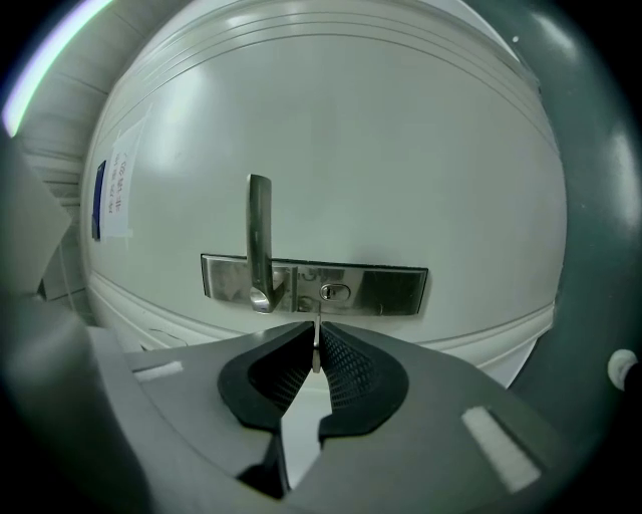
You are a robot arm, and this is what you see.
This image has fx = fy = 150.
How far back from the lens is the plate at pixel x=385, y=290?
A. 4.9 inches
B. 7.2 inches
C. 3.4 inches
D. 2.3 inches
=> B
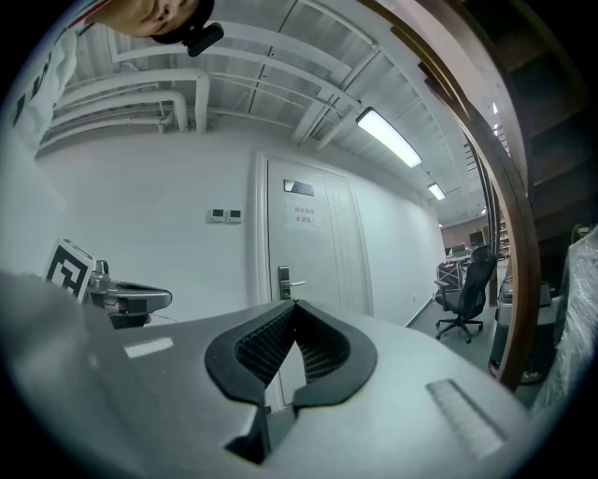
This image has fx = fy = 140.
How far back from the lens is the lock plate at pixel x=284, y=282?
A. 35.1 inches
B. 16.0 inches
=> A
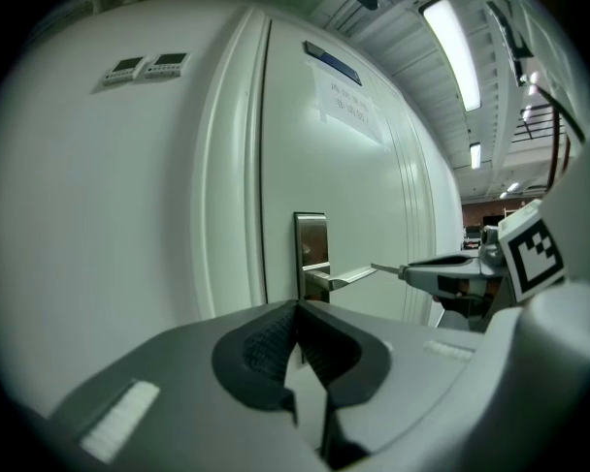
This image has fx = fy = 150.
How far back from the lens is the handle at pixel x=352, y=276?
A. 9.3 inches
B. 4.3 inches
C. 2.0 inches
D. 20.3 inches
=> A
